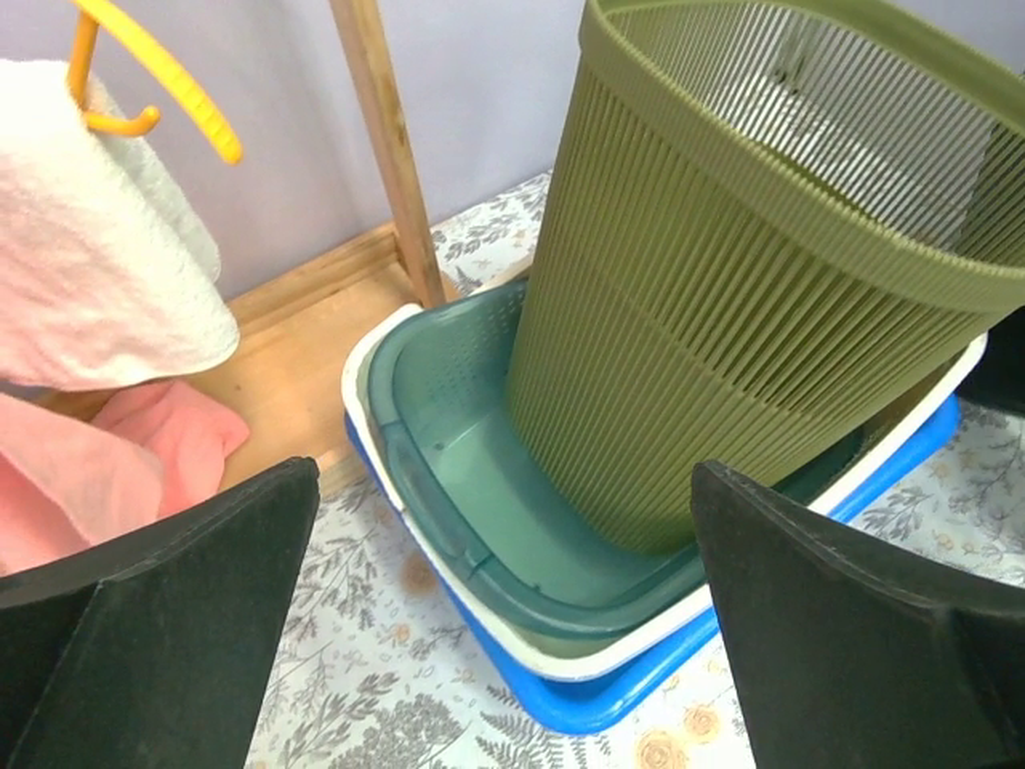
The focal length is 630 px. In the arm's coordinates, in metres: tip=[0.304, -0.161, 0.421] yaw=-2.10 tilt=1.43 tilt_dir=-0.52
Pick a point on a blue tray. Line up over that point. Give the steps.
Blue tray: at (582, 705)
Spot straight below the gripper: (529, 640)
Gap right in the image ≈ 0.030 m
Gap up in the image ≈ -0.024 m
Image right, in the arm's axes = (cos(yaw), sin(yaw)) = (cos(-2.10), sin(-2.10)) = (-0.505, -0.863)
Image up, in the arm's axes = (-sin(yaw), cos(yaw)) = (0.863, -0.505)
Move = gap right · image right + gap up · image up = 0.030 · (-0.505, -0.863) + (-0.024) · (0.863, -0.505) = (-0.036, -0.014) m
Goal = tip + move = (0.304, -0.161) + (-0.036, -0.014) = (0.268, -0.175) m
Length of the move = √((-0.036)² + (-0.014)²) = 0.039 m
Lined up before the move (within 0.02 m)? 0.039 ≥ 0.02, so no
